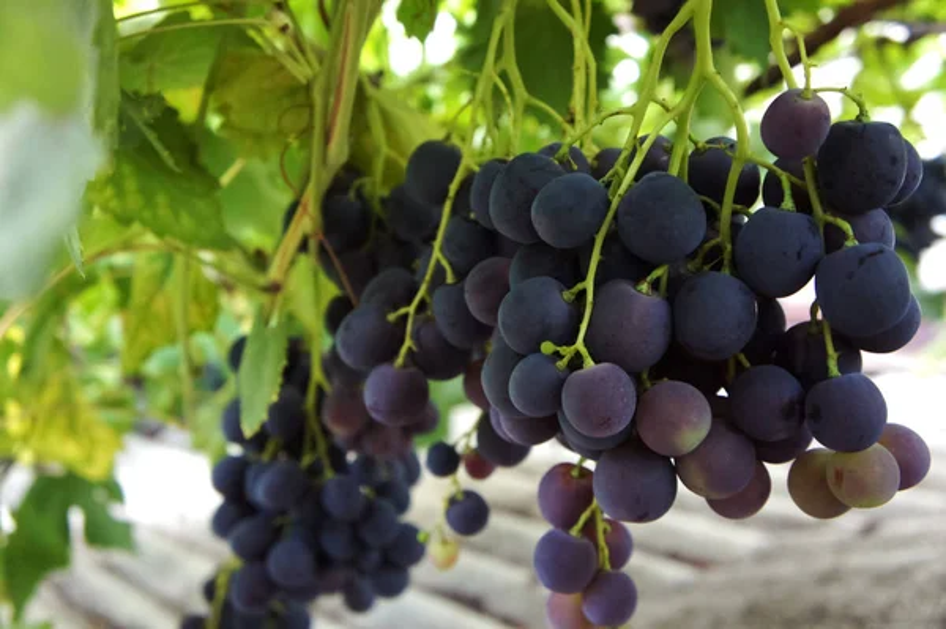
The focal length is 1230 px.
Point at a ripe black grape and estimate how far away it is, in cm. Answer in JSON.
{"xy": [863, 289], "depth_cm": 28.9}
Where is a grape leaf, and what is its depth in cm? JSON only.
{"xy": [161, 182], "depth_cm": 42.4}
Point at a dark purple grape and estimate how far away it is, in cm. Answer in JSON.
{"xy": [795, 125], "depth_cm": 30.0}
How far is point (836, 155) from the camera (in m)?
0.30
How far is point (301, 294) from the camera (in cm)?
56.0
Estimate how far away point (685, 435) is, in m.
0.29
